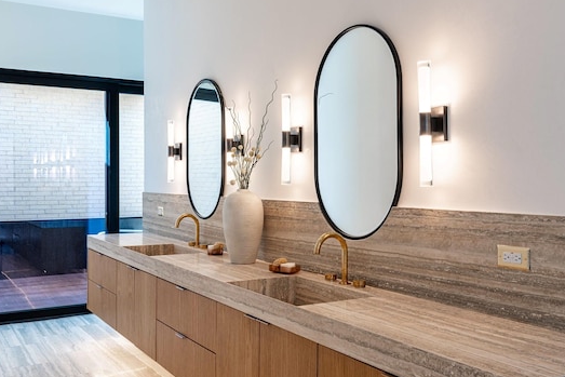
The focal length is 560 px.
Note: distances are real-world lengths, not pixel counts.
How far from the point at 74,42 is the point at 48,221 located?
6.00 ft

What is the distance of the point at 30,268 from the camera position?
5470 mm

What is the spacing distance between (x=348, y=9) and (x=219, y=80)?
1396mm

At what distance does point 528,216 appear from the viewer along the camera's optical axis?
197cm

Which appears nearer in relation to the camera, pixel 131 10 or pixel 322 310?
pixel 322 310

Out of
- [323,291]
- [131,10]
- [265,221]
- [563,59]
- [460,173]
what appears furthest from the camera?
[131,10]

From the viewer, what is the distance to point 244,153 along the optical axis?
3619 millimetres

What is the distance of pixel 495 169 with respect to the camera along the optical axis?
6.91 feet

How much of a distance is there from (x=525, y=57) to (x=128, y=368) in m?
3.29

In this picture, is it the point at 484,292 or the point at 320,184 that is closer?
the point at 484,292

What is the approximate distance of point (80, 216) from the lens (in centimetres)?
569

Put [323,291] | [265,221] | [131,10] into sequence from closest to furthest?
[323,291] < [265,221] < [131,10]

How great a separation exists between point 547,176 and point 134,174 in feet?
15.6

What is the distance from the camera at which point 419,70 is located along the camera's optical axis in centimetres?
234

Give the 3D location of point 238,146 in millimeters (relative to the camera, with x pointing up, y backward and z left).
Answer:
(265, -3533, 280)

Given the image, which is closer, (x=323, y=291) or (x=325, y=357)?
(x=325, y=357)

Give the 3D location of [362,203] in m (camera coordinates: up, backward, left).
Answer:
(-0.07, -2.70, -0.38)

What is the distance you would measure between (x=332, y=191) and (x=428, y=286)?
759 mm

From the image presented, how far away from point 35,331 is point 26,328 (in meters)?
0.13

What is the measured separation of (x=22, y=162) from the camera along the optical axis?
17.6 feet

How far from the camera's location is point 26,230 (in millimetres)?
5375

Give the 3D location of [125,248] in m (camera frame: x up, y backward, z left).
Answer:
(-0.43, -3.92, 1.11)

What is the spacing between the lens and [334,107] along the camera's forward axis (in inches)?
112
